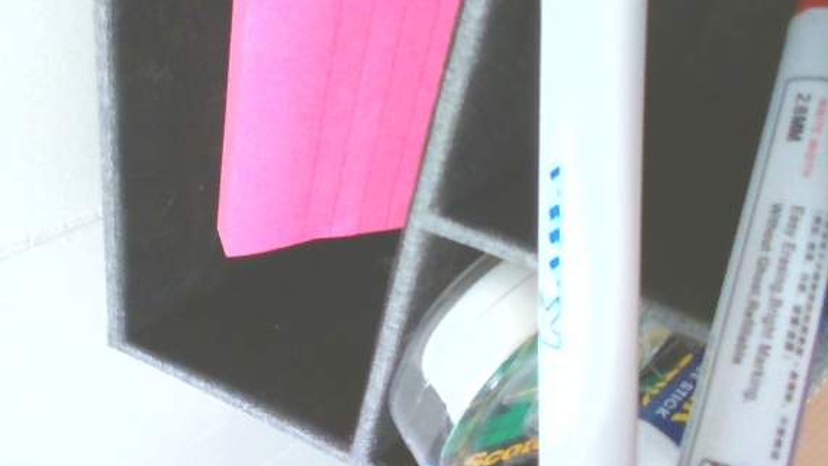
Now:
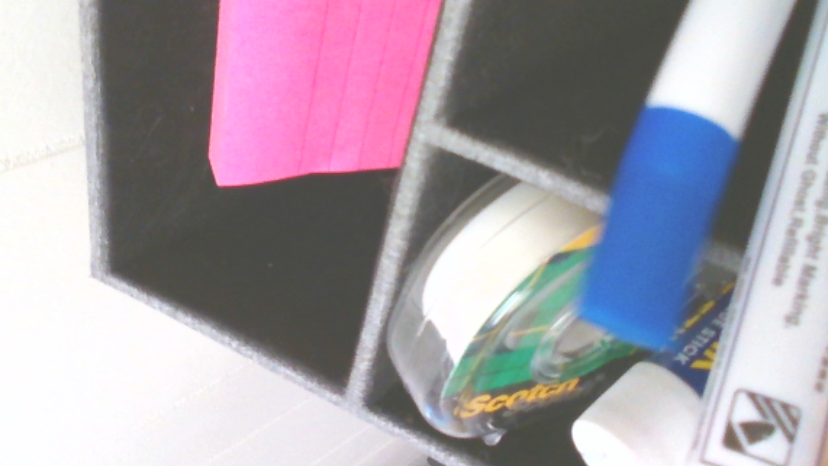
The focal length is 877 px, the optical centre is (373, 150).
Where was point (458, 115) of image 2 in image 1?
[451, 205]
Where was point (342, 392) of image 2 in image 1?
[348, 449]
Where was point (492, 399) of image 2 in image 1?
[489, 455]
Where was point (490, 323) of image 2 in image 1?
[487, 387]
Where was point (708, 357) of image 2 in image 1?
[686, 410]
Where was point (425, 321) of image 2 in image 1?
[426, 386]
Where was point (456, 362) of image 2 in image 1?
[455, 424]
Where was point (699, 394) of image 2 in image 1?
[678, 446]
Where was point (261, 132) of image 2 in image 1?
[267, 207]
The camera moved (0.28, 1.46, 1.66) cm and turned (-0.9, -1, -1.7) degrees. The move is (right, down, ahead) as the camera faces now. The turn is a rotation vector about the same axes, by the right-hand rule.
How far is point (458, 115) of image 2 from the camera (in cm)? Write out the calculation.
Same point in image 1: (451, 205)
Lens distortion: small
With the camera's turn undone = (451, 205) rotated by (0.9, 1, 1.7) degrees = (465, 194)
Parallax in y = 194 − 115 = 79 px
Pixels from centre = 194 − 150 = 44 px
Depth = (focal length × move down − pixels from centre × move ahead) / parallax = (877 × 1.46 − 44 × 1.66) / 79 = (1280.42 − 73.04) / 79 = 1207.38 / 79 = 15.3 cm
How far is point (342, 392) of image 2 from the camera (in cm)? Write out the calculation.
Same point in image 1: (348, 449)
Lens distortion: small
With the camera's turn undone = (348, 449) rotated by (0.9, 1, 1.7) degrees = (355, 433)
Parallax in y = 433 − 392 = 41 px
Pixels from centre = 433 − 150 = 283 px
Depth = (focal length × move down − pixels from centre × move ahead) / parallax = (877 × 1.46 − 283 × 1.66) / 41 = (1280.42 − 469.78) / 41 = 810.64 / 41 = 19.8 cm
